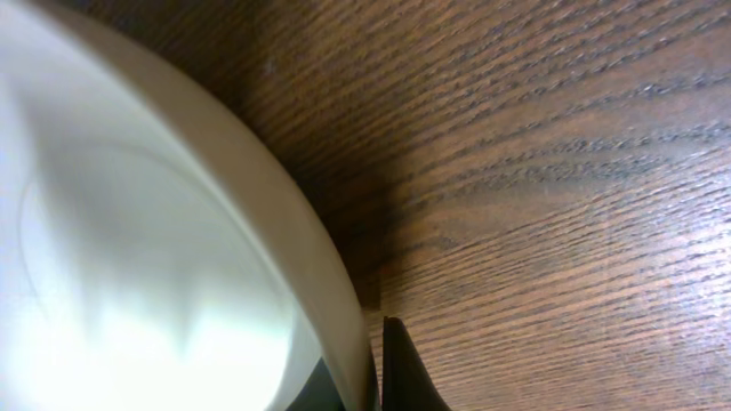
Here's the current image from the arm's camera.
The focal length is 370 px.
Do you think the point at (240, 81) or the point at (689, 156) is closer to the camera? the point at (689, 156)
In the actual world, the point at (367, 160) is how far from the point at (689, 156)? 6.7 cm
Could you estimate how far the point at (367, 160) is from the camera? 9.3 cm
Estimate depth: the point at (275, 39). 8.9 cm
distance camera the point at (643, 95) 7.2 cm
